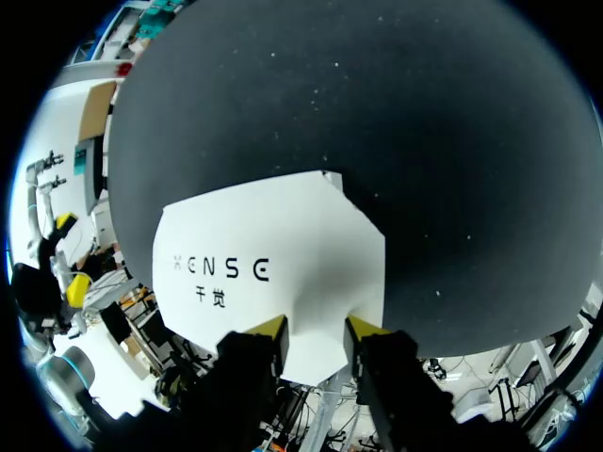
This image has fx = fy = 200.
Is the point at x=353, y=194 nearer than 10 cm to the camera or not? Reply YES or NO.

NO

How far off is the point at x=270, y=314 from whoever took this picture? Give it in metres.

about 0.129 m

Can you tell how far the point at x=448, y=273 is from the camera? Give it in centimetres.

about 14.4 cm

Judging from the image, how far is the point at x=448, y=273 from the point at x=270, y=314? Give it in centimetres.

about 15.0 cm

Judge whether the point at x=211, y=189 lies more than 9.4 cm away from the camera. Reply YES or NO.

YES

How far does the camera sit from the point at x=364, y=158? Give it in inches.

about 5.5 in

